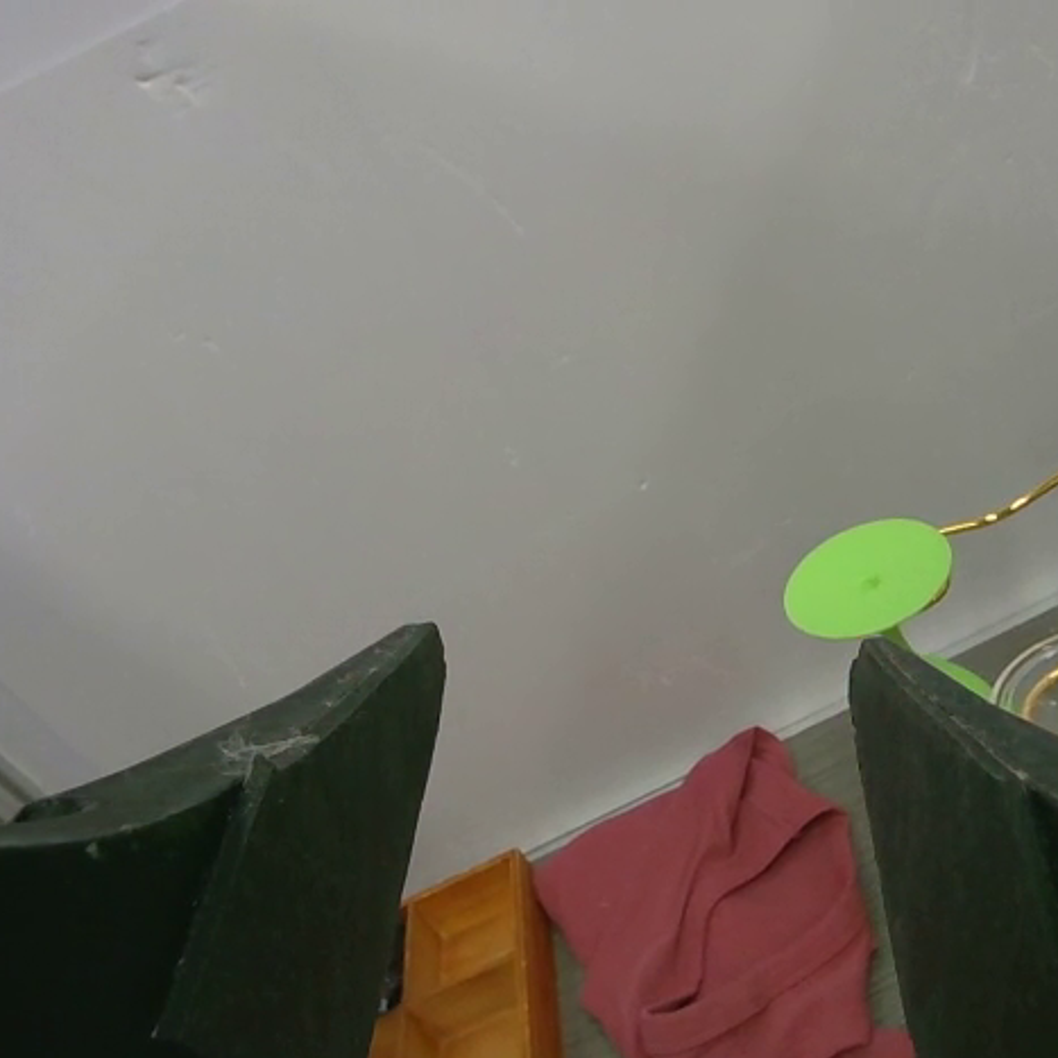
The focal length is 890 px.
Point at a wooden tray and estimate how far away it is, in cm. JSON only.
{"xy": [479, 1020], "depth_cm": 57.9}
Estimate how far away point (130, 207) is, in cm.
47.0
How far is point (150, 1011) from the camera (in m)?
0.07
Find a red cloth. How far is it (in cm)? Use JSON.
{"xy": [710, 916], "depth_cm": 55.0}
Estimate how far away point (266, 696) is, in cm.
61.4
